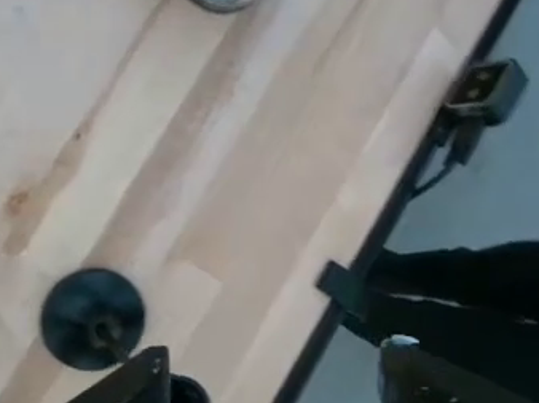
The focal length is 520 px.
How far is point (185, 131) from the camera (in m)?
0.36
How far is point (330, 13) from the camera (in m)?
0.39
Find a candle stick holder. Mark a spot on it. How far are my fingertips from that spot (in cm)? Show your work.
Where the fingertips would meet: at (270, 361), depth ≈ 11.0 cm
Candle stick holder: at (93, 316), depth ≈ 33.8 cm
Forward = object depth − fingertip depth = 33.8 − 11.0 = 22.8 cm
Right of the fingertips ≈ -9.5 cm
Down from the fingertips ≈ 1.0 cm
Straight-line distance = √(forward² + right² + down²) = √(22.8² + (-9.5)² + 1.0²) = 24.7 cm
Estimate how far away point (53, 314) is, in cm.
33.2
